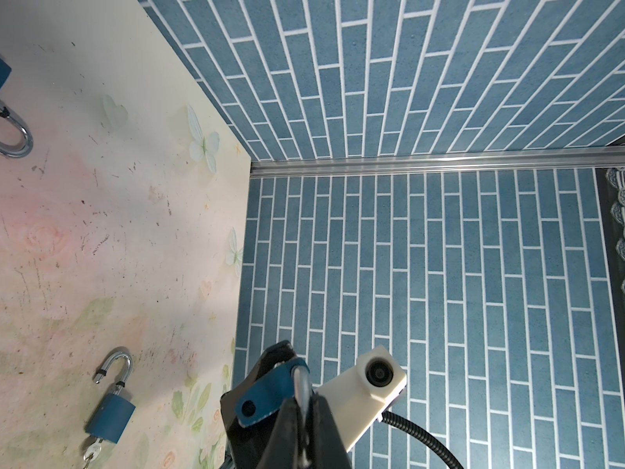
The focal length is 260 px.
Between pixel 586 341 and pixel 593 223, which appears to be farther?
pixel 593 223

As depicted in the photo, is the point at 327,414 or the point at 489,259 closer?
the point at 327,414

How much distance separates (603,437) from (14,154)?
0.998 metres

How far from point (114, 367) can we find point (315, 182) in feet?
1.933

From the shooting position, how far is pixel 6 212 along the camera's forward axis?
0.210 meters

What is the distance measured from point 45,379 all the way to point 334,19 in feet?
1.669

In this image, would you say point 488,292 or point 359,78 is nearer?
point 359,78

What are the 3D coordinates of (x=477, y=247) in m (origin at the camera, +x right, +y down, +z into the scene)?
(0.393, 0.034, 0.645)

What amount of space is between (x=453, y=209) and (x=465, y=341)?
0.294 metres

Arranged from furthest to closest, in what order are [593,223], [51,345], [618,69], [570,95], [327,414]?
[593,223] > [570,95] > [618,69] > [51,345] > [327,414]

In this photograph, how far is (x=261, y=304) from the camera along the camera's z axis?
701mm

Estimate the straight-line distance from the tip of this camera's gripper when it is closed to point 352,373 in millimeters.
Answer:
126

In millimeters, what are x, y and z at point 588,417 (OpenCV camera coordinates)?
(567, 350, 534)

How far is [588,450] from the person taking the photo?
521mm

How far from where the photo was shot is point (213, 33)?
405mm

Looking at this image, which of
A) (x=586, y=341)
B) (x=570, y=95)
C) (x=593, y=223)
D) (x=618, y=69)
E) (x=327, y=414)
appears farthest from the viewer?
(x=593, y=223)

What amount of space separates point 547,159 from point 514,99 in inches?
9.59

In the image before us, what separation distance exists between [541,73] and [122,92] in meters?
0.607

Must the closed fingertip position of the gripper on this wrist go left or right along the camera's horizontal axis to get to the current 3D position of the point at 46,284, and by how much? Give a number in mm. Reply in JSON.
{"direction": "left", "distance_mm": 246}

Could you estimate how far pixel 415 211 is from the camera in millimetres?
689

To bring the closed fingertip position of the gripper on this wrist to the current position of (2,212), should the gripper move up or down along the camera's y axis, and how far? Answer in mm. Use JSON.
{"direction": "up", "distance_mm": 76}

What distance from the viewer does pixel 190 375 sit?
442 millimetres

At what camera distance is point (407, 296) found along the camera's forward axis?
0.646 metres

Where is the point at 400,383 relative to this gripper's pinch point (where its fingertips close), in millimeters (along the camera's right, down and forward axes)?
(68, 44, 98)

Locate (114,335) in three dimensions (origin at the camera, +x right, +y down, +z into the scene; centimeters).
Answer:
(-24.1, 11.5, 30.2)

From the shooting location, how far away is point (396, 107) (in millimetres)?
533

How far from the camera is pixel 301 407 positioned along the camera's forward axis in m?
0.084
